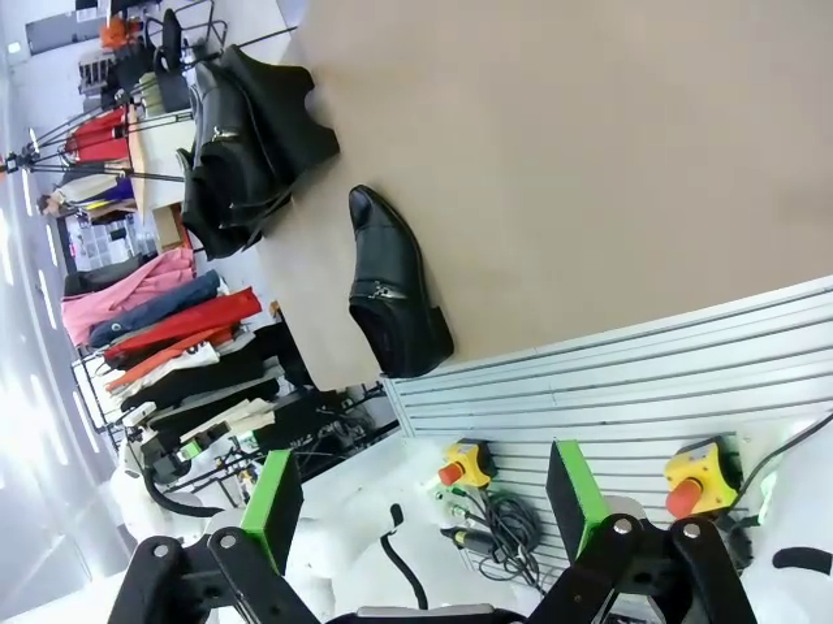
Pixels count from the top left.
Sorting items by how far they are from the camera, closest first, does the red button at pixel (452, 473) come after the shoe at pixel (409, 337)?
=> yes
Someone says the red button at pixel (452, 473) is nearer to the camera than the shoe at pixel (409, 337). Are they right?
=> no
